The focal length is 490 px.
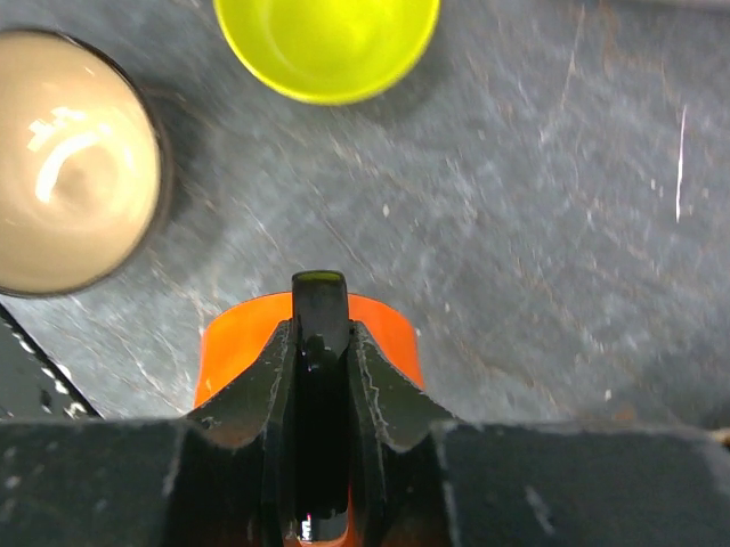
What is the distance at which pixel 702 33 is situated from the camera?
1.034 ft

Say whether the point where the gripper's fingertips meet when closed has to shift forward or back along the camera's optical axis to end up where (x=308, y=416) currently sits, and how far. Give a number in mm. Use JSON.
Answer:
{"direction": "back", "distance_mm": 36}

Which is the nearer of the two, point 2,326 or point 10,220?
point 10,220

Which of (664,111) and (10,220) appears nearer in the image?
(10,220)

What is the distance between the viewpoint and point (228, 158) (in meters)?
0.29

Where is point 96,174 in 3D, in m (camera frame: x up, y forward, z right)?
(0.058, 0.279, -0.158)

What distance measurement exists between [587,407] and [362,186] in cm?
20.7

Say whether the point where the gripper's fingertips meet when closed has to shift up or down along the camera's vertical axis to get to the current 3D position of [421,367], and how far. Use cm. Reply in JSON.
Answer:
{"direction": "down", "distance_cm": 4.3}

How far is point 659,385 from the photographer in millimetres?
336

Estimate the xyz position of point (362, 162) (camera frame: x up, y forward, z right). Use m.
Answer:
(0.068, 0.303, -0.002)

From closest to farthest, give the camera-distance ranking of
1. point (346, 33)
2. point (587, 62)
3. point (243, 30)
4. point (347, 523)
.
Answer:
1. point (347, 523)
2. point (243, 30)
3. point (346, 33)
4. point (587, 62)

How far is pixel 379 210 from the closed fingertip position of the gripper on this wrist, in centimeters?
16.9

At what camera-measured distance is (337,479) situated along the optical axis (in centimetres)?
11.3

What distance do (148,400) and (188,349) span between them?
0.04 m

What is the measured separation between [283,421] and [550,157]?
285 mm

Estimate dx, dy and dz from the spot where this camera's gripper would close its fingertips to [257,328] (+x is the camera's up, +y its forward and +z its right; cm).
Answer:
(-0.1, 1.1, -2.3)

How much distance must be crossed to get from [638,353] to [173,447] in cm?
35.7

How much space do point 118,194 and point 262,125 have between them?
0.10 metres

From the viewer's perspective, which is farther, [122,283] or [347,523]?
[122,283]

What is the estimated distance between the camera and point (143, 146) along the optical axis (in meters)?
0.26

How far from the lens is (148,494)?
31mm

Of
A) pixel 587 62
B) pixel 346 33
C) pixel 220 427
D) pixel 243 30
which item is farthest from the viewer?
pixel 587 62

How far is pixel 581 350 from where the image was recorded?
1.079 ft

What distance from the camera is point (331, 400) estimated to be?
0.377ft

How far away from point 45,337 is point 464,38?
1.045 ft

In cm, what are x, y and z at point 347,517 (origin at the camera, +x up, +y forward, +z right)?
(-5.6, 11.3, -0.4)

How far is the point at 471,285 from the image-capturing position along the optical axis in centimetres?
31.7
